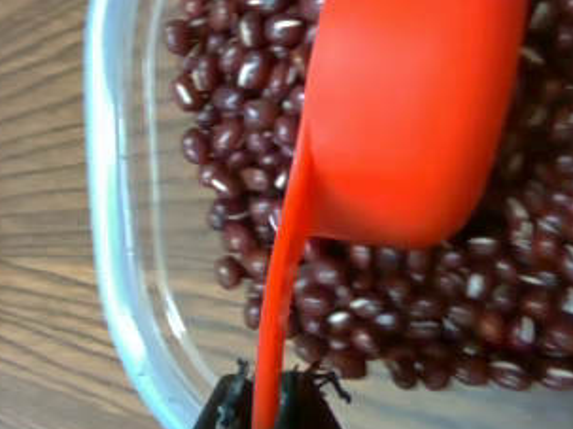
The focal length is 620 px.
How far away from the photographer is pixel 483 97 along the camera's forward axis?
8.9cm

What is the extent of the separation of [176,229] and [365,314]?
0.10m

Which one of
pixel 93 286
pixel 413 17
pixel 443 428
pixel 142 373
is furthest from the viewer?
pixel 93 286

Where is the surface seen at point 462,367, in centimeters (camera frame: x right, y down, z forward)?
(3.4, 2.9, 12.0)

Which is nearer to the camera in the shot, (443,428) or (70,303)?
(443,428)

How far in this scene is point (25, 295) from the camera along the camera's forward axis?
262 millimetres

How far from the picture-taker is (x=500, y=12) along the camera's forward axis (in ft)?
0.29

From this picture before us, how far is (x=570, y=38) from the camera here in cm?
11.2

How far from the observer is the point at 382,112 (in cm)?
8.9

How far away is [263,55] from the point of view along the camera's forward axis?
12.4 centimetres

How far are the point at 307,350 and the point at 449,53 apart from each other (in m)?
0.07

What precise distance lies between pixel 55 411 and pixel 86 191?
9.3 centimetres

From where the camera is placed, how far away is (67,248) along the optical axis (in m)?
0.24

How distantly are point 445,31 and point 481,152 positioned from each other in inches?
0.75

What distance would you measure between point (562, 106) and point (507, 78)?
0.03 m

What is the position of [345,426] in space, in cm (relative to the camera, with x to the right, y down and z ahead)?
(1.7, 6.0, 17.9)

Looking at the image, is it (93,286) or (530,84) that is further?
(93,286)

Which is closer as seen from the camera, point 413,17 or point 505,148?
point 413,17

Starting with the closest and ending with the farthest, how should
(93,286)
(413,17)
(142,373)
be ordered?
(413,17)
(142,373)
(93,286)

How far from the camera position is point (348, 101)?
0.09 meters

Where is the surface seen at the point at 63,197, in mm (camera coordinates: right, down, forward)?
(-88, -7, 243)

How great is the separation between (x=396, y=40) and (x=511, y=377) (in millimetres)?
67

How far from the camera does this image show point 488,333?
119 mm
